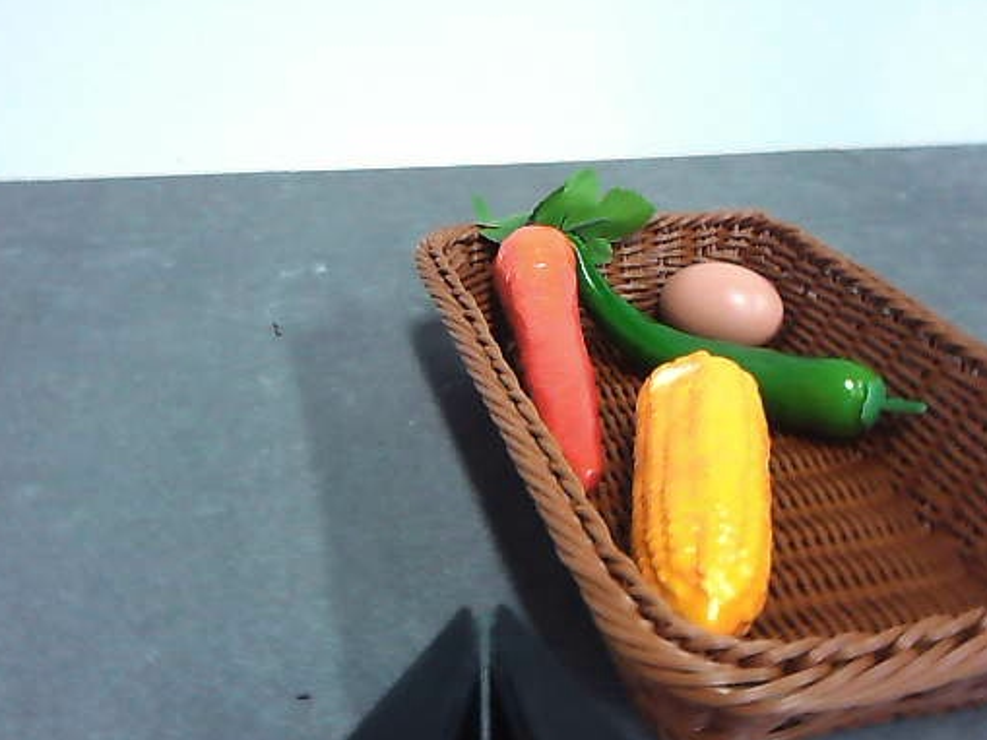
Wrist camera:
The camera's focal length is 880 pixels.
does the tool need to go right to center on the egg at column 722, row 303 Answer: Yes
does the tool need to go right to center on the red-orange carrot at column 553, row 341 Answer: Yes
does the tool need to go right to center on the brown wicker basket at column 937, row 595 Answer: Yes
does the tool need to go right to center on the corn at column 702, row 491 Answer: Yes
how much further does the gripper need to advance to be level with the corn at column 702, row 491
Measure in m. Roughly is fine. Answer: 0.13 metres
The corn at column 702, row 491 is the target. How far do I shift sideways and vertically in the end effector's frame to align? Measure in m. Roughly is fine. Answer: 0.06 metres right, then 0.04 metres down
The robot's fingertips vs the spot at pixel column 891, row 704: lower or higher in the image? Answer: Higher
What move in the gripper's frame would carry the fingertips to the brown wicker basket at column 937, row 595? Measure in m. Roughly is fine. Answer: 0.15 metres right, then 0.09 metres down, then 0.15 metres forward
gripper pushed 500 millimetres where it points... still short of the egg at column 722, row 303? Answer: No
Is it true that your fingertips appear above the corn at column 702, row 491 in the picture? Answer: No
